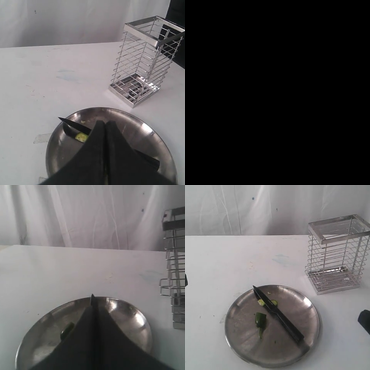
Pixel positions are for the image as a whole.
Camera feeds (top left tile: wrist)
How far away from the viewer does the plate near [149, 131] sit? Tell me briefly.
Looks like 44.4 cm.
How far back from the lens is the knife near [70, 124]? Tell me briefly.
41.8 cm or so.
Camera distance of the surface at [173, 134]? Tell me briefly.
Around 46.9 cm.
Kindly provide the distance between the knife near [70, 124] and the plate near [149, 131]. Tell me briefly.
Roughly 18.5 cm in a straight line.
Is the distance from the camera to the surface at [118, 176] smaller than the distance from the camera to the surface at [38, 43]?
yes
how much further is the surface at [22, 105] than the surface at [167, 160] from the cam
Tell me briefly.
6.4 cm.
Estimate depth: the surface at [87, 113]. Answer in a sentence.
It's 46.6 cm away.
